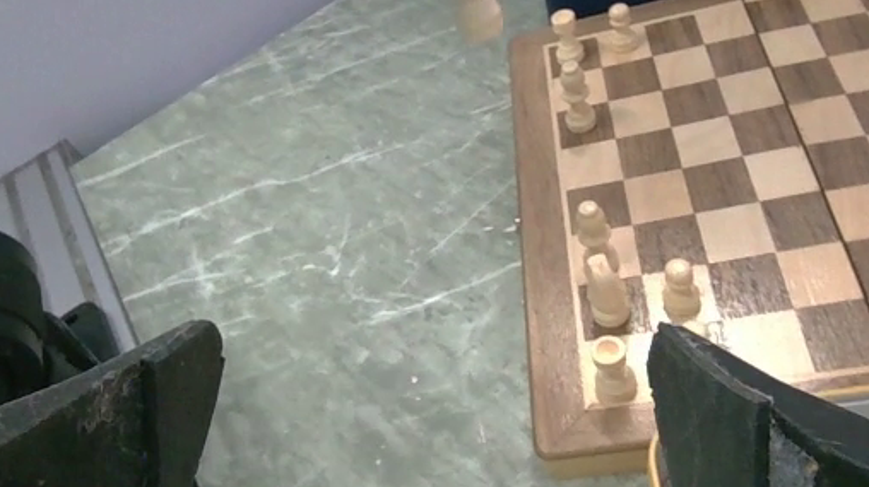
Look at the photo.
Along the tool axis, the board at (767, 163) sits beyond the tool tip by 186 mm.
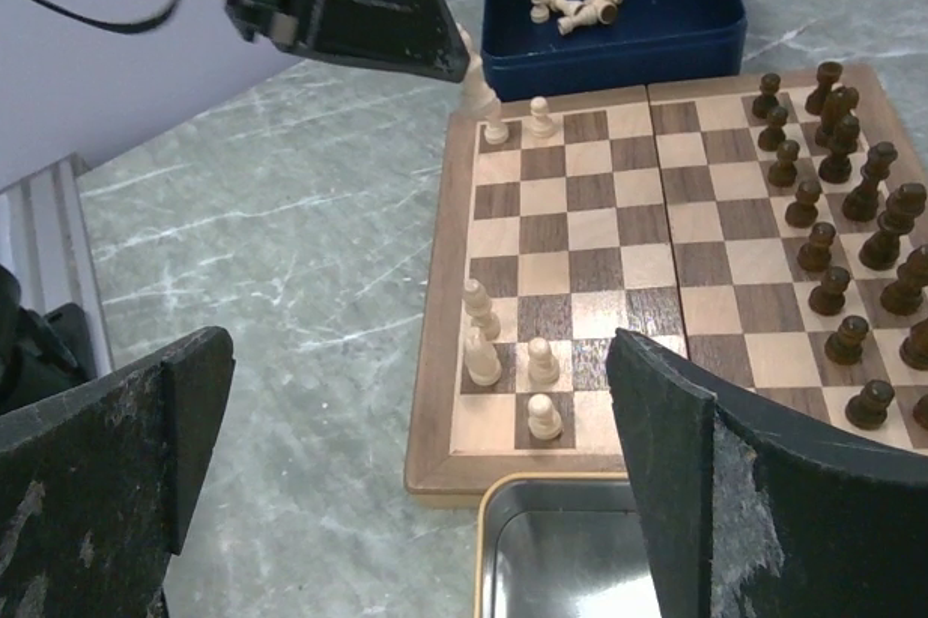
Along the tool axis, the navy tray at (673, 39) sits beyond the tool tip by 316 mm.
